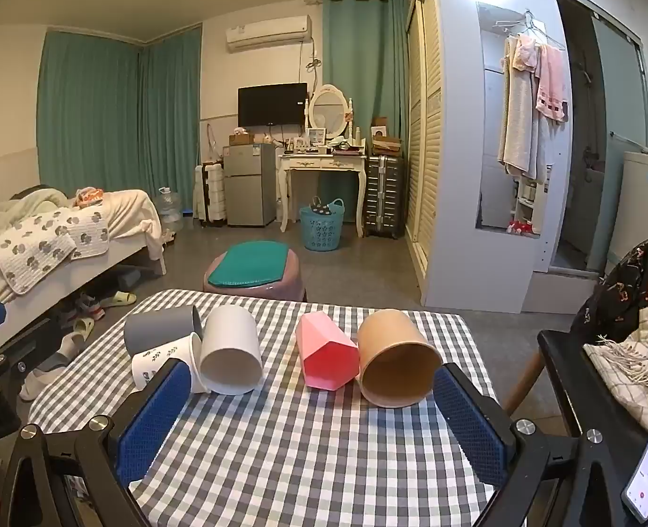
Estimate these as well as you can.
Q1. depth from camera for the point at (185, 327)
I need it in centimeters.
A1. 31.9 centimeters

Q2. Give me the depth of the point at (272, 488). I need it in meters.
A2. 0.189 meters

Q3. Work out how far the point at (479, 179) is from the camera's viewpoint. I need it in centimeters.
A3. 115.7 centimeters

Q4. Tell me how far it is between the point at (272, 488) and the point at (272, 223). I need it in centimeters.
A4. 280.5 centimeters

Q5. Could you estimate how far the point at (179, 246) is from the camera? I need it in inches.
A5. 90.4 inches

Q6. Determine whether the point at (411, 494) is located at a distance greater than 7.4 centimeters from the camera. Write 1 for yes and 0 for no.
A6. 1

